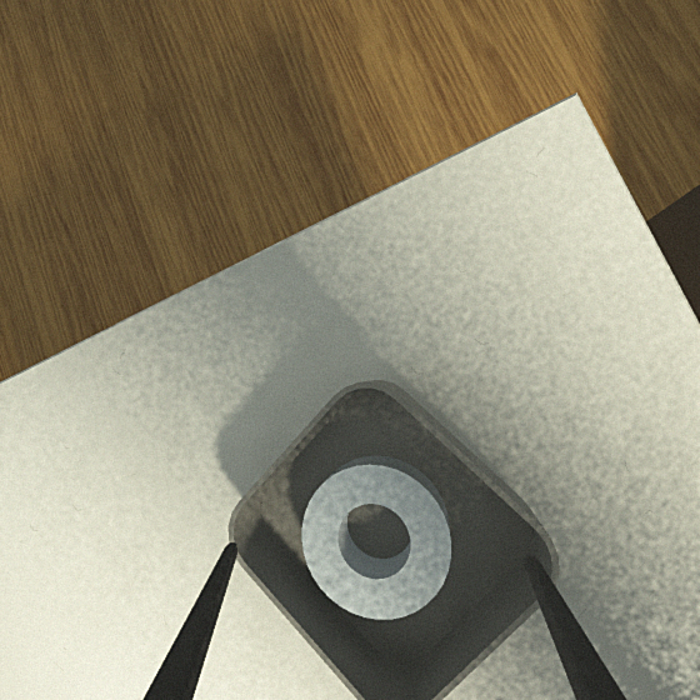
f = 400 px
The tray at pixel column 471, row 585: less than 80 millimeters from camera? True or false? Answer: False
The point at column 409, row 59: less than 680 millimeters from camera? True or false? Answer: False
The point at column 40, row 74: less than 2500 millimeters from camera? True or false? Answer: True
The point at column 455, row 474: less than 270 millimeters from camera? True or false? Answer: True
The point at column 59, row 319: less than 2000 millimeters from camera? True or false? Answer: True
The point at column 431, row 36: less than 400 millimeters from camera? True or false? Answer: False
